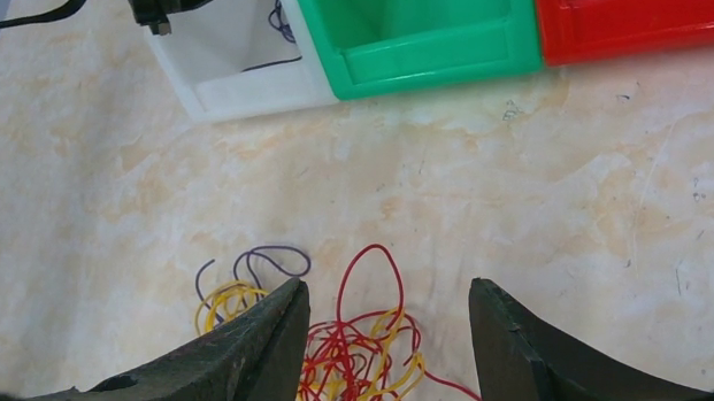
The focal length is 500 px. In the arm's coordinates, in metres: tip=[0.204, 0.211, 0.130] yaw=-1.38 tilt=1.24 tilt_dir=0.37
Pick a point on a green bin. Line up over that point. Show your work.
Green bin: pixel (419, 7)
Going straight down, the gripper lands at: (503, 327)
Error right in the picture ≈ -0.039 m
Error up in the picture ≈ 0.202 m
Picture right, in the arm's axes = (cos(yaw), sin(yaw)) = (cos(-1.38), sin(-1.38)) = (0.190, -0.982)
Picture up, in the arm's axes = (-sin(yaw), cos(yaw)) = (0.982, 0.190)
Move = error right · picture right + error up · picture up = -0.039 · (0.190, -0.982) + 0.202 · (0.982, 0.190) = (0.191, 0.077) m
Goal = tip + move = (0.204, 0.211) + (0.191, 0.077) = (0.395, 0.288) m
Length of the move = √(0.191² + 0.077²) = 0.206 m
Lined up already (within 0.02 m)? 0.206 ≥ 0.02, so no
